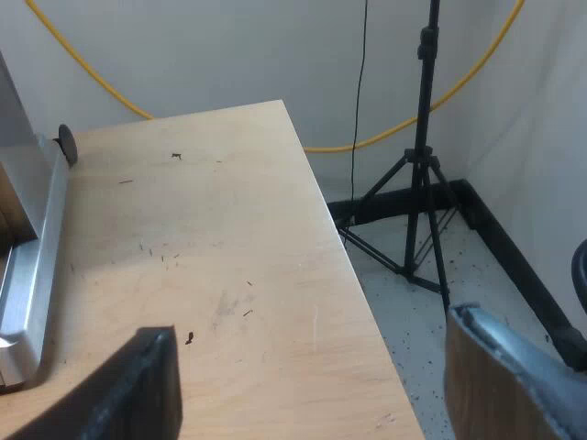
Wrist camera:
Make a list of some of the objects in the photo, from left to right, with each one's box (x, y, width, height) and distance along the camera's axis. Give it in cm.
silver metal machine: [0, 53, 77, 334]; 55.9 cm
black tripod stand: [337, 0, 125, 313]; 124.1 cm

